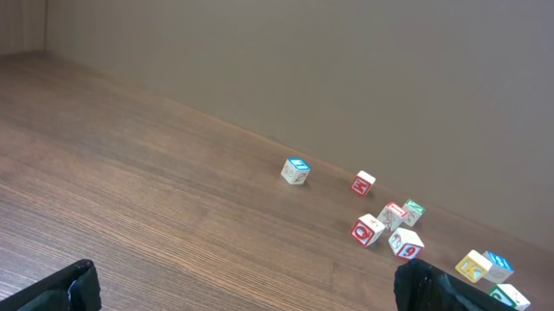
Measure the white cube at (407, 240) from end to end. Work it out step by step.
Real size: about 4.3 cm
Edge pixels: (394, 254), (416, 232)
Size in pixels = sqrt((416 - 394)^2 + (254 - 232)^2) = 31 px
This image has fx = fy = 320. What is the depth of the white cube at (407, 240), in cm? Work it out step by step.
Depth = focal length * real size / size in pixels = 320 * 4.3 / 31 = 44.4 cm
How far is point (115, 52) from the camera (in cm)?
62.1
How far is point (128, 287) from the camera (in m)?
0.26
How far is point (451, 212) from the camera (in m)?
0.63
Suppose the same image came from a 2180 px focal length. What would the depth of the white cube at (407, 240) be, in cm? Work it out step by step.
Depth = focal length * real size / size in pixels = 2180 * 4.3 / 31 = 302.4 cm
